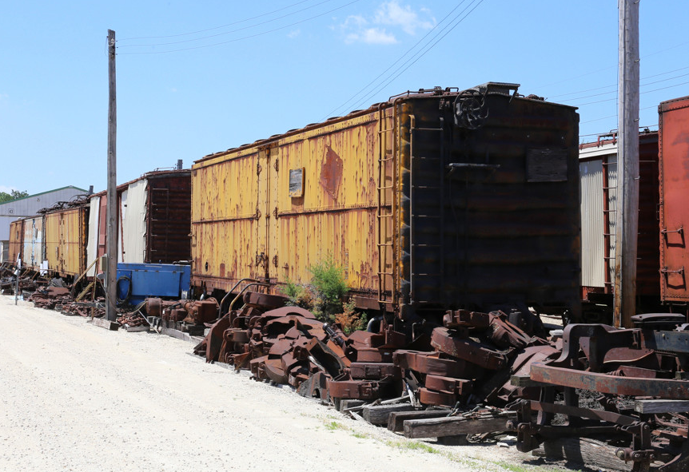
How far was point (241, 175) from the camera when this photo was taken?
15.8 meters

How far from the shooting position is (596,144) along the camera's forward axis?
44.8 ft

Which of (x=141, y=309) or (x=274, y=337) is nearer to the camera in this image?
(x=274, y=337)

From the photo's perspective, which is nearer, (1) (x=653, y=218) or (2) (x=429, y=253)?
(2) (x=429, y=253)

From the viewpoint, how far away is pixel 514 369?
7.64 meters

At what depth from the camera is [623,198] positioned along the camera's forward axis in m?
10.1

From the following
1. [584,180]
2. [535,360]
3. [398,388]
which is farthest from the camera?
[584,180]

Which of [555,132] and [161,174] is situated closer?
[555,132]

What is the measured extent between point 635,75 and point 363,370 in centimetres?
578

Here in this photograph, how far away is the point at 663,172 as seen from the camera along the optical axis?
35.1 feet

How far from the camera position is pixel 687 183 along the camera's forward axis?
10227 millimetres

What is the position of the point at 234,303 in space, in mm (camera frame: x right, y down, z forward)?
(-2365, 1443, 15231)

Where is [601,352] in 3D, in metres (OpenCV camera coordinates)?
(2.25, 1.02, 6.15)

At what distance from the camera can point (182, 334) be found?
652 inches

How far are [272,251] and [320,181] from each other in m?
2.47

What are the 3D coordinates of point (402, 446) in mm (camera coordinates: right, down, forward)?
(569, 2070, 6948)

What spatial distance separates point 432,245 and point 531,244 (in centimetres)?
168

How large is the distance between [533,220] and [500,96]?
1.88 meters

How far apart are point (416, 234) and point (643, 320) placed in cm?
386

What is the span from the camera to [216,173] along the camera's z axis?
17492 millimetres

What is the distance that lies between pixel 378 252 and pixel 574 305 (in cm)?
311

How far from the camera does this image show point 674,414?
19.9ft

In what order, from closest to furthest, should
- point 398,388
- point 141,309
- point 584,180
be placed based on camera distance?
point 398,388 → point 584,180 → point 141,309
